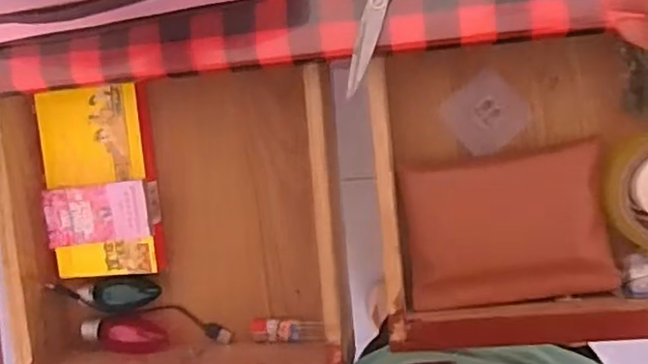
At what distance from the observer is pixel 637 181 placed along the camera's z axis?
1.671ft

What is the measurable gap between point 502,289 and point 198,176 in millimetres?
299

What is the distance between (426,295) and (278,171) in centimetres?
18.3

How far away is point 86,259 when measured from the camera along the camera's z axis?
1.953ft

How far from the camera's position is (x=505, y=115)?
0.559 metres

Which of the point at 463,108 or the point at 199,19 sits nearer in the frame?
the point at 199,19

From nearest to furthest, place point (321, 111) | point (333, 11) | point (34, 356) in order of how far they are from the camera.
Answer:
point (333, 11), point (321, 111), point (34, 356)

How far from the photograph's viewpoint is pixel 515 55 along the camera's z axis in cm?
55.5

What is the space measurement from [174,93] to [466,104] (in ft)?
0.890

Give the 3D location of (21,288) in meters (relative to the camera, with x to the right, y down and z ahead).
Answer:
(-0.272, 0.095, 0.564)

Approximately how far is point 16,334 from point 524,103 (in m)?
0.496

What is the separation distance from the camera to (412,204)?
1.782 feet

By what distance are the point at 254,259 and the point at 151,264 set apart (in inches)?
3.83

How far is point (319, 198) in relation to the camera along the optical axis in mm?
524

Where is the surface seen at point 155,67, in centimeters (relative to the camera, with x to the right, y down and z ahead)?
(-12.7, -8.6, 47.2)

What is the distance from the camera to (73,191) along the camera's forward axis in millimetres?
578

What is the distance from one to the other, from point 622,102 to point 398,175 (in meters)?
0.204

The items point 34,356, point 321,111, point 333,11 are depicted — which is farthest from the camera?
point 34,356

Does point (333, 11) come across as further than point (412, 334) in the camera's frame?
No

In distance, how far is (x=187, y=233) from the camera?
2.011 ft

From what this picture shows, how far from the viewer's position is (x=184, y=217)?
2.010 ft

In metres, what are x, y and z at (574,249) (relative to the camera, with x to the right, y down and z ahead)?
(0.210, 0.056, 0.524)

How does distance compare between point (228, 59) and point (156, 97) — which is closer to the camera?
point (228, 59)
